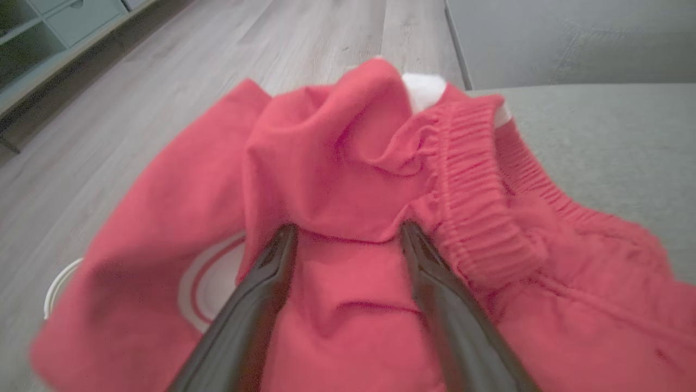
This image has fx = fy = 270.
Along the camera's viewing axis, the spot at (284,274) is 8cm out.
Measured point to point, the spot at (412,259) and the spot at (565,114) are 18cm apart.
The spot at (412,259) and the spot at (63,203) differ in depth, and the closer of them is the spot at (412,259).
